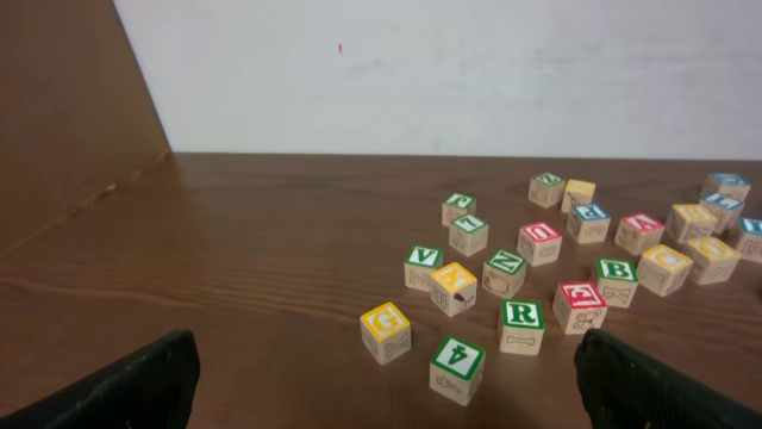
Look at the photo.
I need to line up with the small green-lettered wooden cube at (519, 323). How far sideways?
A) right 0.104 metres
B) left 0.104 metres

A)

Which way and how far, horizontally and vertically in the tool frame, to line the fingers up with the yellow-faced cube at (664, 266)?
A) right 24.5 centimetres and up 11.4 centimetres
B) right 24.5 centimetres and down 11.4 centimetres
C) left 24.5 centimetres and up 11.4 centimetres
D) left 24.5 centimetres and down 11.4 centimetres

B)

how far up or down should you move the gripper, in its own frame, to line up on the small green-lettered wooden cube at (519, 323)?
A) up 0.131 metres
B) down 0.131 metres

B)

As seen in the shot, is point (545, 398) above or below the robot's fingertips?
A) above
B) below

B)

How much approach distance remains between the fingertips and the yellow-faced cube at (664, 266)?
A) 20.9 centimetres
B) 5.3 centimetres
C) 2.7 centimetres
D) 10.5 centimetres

A)

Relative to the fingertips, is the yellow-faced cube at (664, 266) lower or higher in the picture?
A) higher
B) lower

A)

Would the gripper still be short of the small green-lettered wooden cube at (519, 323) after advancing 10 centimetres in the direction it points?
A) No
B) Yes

B)

